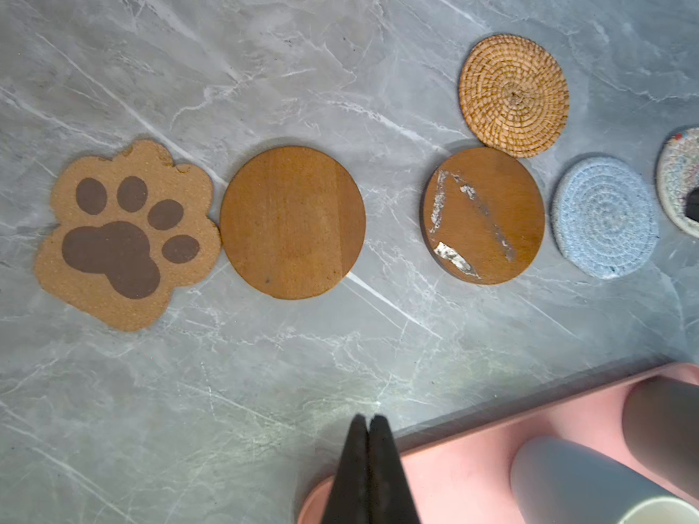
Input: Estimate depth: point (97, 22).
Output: Point (97, 22) has a depth from the camera of 269mm.
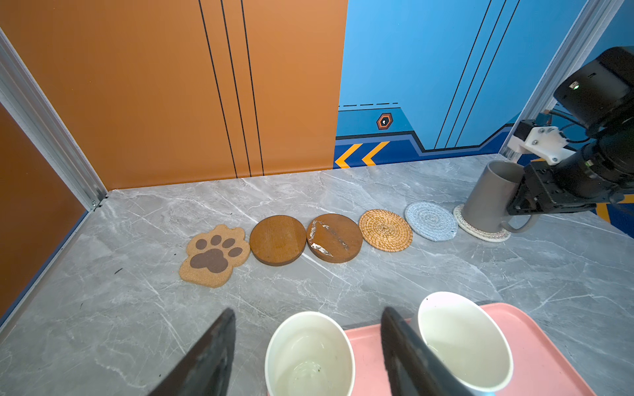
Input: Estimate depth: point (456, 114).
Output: Point (456, 114) has a depth from the camera of 630mm.
